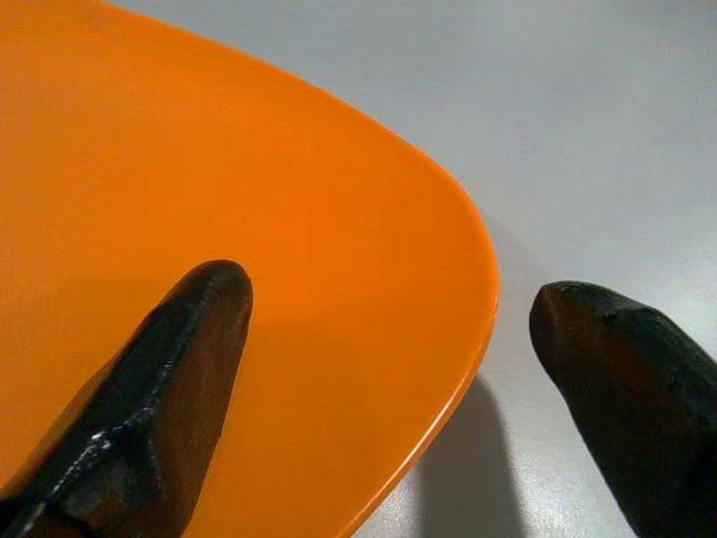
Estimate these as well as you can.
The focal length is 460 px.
**Question:** Depth order question: does the point at (696, 303) come after the point at (326, 483) going away from the camera? (yes/no)
**Answer:** yes

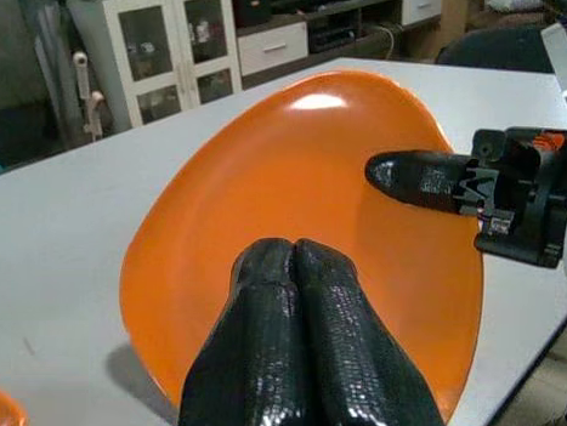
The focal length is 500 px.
**Question:** Depth order question: does the point at (196, 262) come after the point at (443, 294) going away from the camera? (yes/no)
**Answer:** yes

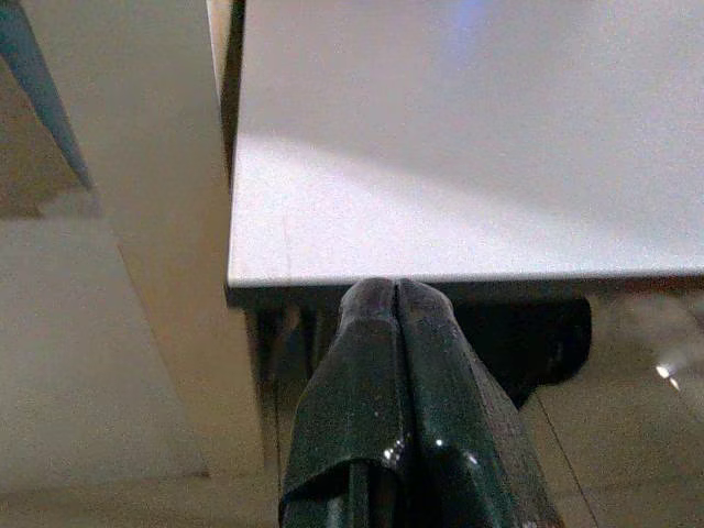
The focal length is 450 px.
**Question:** Depth order question: does the point at (90, 293) come after the point at (606, 266) going away from the camera? (yes/no)
**Answer:** yes

